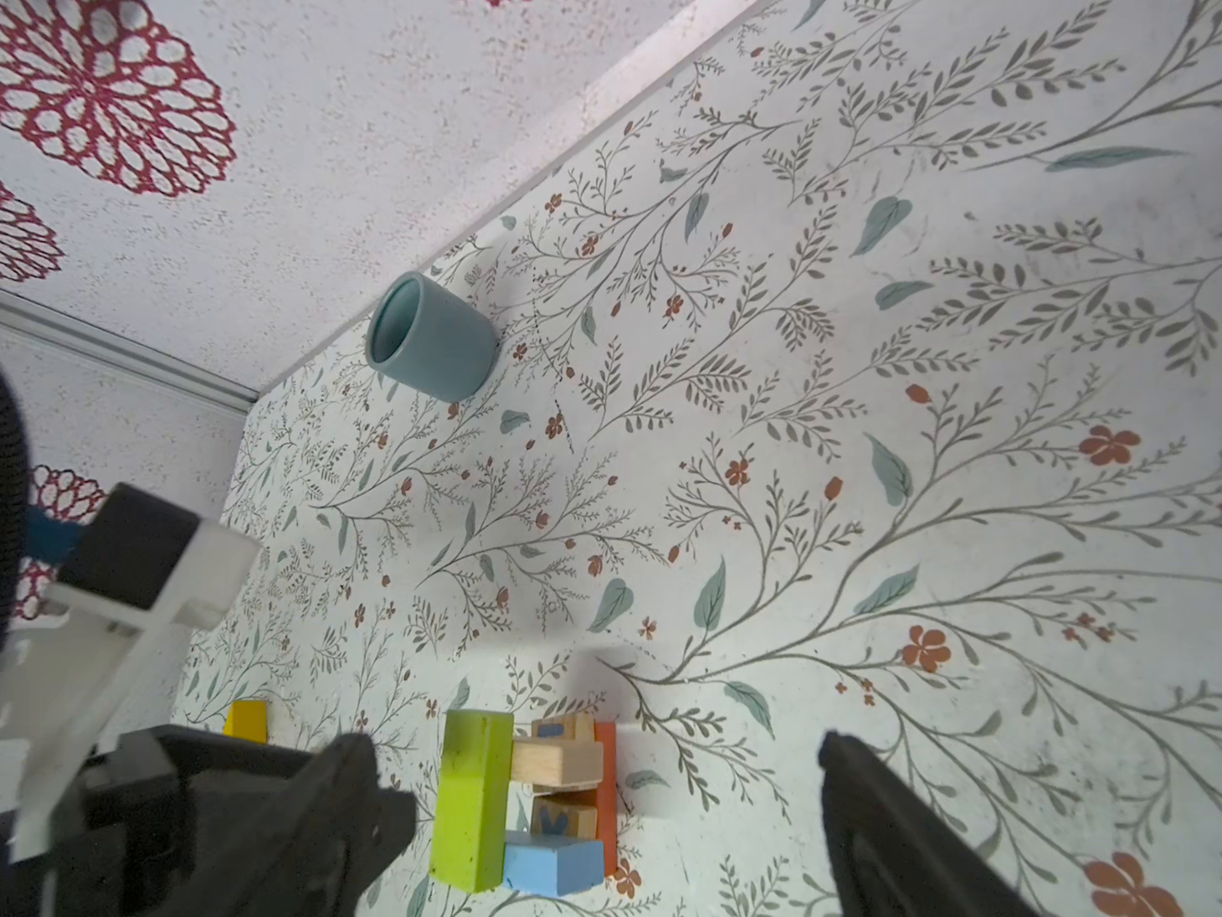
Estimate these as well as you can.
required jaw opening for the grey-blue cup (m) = 0.071
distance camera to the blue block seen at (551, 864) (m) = 0.215
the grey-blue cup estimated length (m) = 0.102
